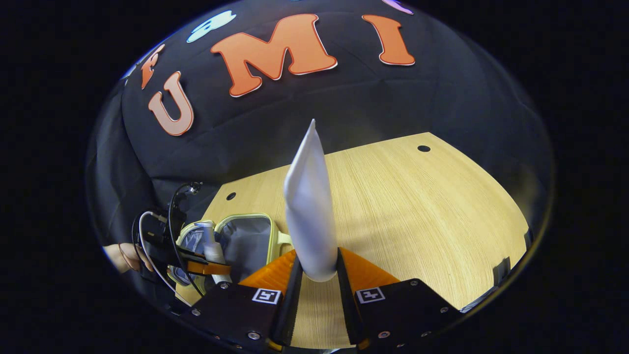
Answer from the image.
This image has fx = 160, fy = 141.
Q: For this image, determine the depth of the surface at (215, 96).
A: 0.389 m
Q: I'd like to know which is nearer the camera: the surface at (427, 264) or the surface at (402, 121).
A: the surface at (427, 264)
Q: how far away is the surface at (277, 100) from the camera in this shot
A: 0.454 m
